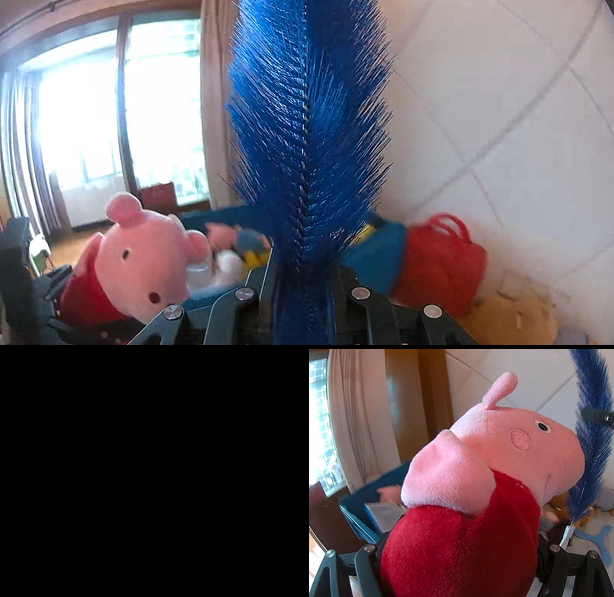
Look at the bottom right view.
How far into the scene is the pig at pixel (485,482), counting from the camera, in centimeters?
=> Estimated at 6.6 centimeters.
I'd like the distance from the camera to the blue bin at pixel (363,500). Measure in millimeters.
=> The depth is 453 millimeters.
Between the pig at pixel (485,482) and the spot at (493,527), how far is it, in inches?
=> approx 0.8 inches
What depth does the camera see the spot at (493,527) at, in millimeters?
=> Somewhere near 61 millimeters.
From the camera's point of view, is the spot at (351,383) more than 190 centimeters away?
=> no
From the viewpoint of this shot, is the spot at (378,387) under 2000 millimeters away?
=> yes
